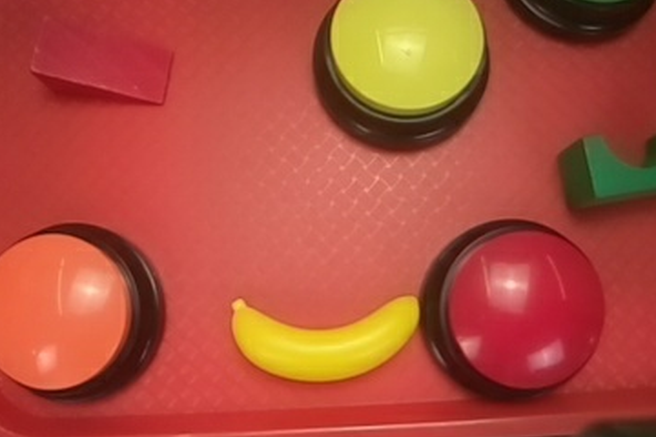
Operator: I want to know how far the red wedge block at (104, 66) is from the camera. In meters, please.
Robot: 0.29m from the camera.
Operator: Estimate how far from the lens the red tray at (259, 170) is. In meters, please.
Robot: Somewhere near 0.30m.
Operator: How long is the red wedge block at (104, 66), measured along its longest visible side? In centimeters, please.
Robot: Probably 7cm.
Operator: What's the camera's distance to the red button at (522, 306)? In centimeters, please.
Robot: Estimated at 26cm.
